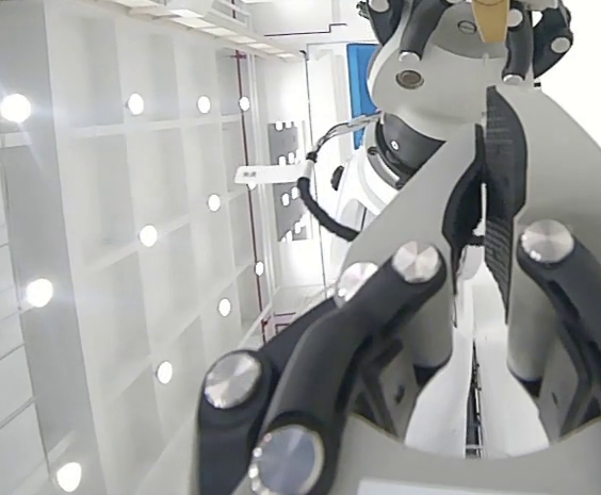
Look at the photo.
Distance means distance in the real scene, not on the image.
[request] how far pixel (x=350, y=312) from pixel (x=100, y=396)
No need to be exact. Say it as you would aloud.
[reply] five hundred eighty-three centimetres
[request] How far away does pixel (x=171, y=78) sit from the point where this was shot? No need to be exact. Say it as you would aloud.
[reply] six hundred seventeen centimetres
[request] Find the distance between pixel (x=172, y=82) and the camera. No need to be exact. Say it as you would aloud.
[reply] six hundred twenty centimetres
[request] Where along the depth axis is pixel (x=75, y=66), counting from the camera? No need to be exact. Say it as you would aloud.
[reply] four hundred ninety-eight centimetres
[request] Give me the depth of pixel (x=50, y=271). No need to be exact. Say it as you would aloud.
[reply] four hundred ninety-seven centimetres
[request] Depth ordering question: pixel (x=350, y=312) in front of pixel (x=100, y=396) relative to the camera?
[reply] yes
